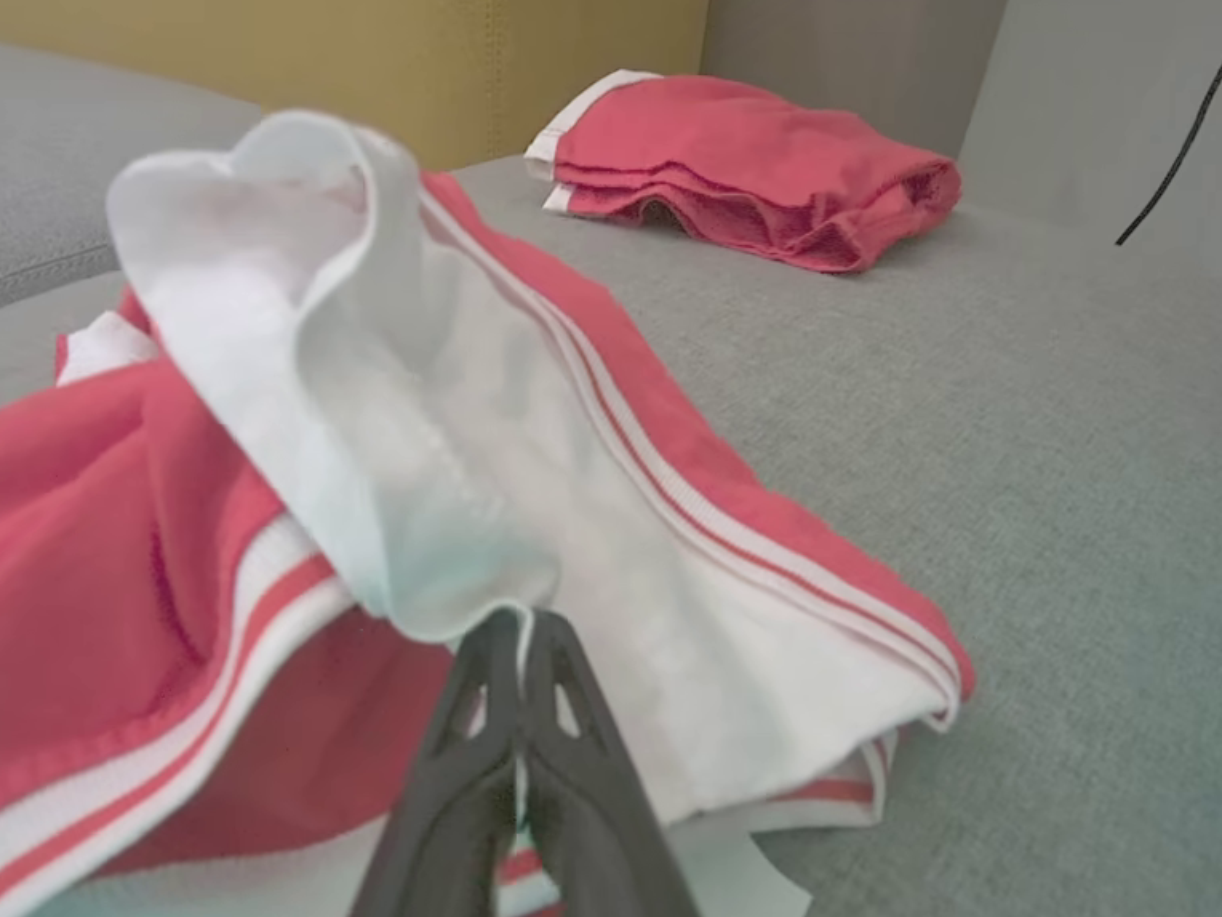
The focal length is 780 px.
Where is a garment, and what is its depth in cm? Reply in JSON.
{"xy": [776, 176], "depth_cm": 32.2}
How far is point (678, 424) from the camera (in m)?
0.166
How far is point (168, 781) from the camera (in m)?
0.095
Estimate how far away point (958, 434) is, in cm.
22.9
